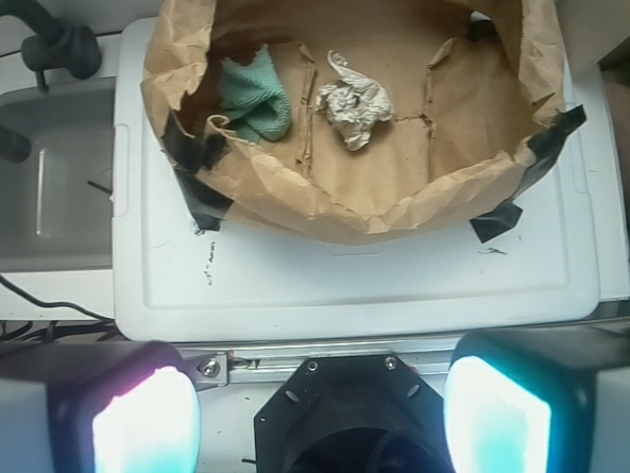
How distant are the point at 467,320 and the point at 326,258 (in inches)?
5.28

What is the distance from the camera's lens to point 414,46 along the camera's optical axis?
306 millimetres

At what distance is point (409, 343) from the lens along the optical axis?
30.4 centimetres

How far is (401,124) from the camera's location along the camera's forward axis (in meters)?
0.30

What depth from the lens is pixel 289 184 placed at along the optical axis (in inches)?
7.10

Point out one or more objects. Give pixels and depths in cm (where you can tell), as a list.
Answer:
- cloth (253, 100)
- pale paper wad (355, 106): 27.9 cm
- crumpled brown paper bin (343, 208)

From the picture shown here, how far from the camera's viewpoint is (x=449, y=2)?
28.4 cm

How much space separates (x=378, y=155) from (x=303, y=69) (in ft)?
0.33

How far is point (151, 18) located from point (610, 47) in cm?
42.2

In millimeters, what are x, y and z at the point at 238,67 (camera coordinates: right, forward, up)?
(-59, 265, 130)

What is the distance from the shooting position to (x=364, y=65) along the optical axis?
1.002 feet

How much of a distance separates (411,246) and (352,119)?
11.9cm

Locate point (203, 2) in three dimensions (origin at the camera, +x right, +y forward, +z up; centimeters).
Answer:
(-6.5, 19.5, 13.6)

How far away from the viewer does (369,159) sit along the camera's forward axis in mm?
299

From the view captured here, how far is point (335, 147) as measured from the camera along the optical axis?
30.0 cm
